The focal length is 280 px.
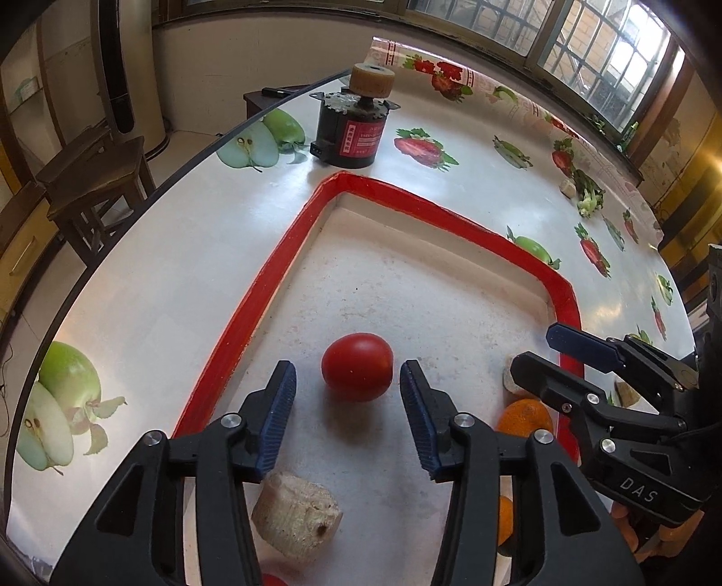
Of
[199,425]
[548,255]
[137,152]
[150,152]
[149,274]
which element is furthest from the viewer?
[150,152]

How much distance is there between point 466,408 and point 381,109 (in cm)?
22.9

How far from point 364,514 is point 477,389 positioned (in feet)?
0.309

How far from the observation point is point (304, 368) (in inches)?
5.32

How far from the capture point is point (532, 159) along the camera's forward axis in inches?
13.97

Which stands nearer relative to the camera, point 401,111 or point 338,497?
point 338,497

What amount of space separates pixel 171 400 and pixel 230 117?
1757 mm

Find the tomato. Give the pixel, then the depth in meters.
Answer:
(357,366), 0.112 meters

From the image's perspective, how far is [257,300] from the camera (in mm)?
125

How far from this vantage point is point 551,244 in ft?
0.776

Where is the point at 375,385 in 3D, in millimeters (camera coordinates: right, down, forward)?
(12, 38, 114)

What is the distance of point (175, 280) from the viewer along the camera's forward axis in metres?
0.140

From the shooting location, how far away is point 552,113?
0.743m

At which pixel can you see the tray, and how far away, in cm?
(253, 297), 12.1 cm

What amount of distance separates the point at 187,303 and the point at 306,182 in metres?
0.128

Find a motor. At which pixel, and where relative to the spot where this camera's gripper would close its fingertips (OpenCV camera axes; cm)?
[356, 129], offset (0.8, -16.6, 6.1)

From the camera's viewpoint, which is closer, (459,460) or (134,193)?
(459,460)

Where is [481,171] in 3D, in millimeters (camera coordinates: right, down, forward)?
(159, -147, 276)

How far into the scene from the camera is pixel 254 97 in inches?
33.21

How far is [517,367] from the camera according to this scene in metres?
0.120
